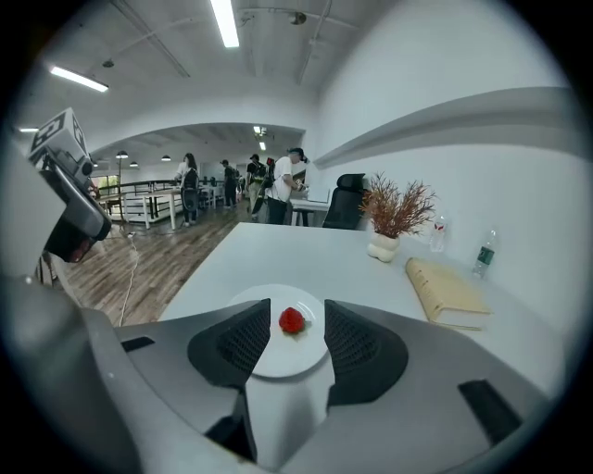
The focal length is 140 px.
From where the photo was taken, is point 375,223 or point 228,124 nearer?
point 375,223

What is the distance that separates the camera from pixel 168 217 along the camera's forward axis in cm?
294.4

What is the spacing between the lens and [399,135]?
748mm

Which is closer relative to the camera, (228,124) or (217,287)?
(217,287)

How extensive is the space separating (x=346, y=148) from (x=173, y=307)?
186.5 cm

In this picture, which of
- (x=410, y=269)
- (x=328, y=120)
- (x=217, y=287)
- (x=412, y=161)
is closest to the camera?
(x=217, y=287)

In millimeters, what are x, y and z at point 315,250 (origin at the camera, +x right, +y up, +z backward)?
(61, -48, -438)

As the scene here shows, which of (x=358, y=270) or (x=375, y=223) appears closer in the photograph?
(x=358, y=270)

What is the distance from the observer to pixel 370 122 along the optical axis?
86.1cm

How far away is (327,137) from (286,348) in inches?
89.80

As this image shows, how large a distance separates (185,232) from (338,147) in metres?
2.870

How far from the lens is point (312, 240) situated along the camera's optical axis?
52.1 centimetres

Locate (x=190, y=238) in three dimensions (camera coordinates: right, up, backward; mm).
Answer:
(-1805, -54, -2070)

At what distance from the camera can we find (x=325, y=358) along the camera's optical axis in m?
0.133

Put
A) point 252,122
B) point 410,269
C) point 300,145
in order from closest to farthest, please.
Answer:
point 410,269
point 252,122
point 300,145

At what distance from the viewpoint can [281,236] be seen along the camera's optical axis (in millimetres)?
521

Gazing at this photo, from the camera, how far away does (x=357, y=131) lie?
105.1 centimetres

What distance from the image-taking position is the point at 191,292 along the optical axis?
0.674ft

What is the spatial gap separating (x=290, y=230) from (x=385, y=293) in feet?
1.442

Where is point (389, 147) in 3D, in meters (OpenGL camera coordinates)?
(0.725, 0.681, -0.866)

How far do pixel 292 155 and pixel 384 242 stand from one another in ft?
6.232

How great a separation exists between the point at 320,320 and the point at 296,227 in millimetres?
507

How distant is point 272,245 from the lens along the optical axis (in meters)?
0.438
